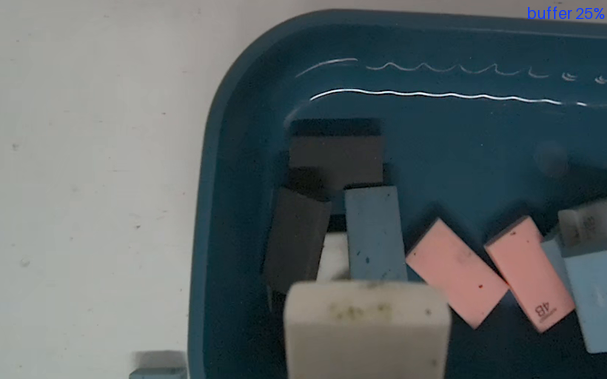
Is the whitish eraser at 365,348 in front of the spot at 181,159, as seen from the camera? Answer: Yes
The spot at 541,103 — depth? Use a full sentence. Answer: The spot at 541,103 has a depth from the camera of 8.9 inches.
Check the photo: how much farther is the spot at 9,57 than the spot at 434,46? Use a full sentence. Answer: With the spot at 434,46 set to zero depth, the spot at 9,57 sits at 3.1 inches.
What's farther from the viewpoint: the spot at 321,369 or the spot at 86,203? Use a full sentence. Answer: When the spot at 321,369 and the spot at 86,203 are compared by camera distance, the farther is the spot at 86,203.
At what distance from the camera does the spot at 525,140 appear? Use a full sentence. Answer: The spot at 525,140 has a depth from the camera of 9.0 inches.
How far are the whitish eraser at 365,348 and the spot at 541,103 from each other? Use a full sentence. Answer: A straight line from the whitish eraser at 365,348 to the spot at 541,103 would be 7.5 inches long.
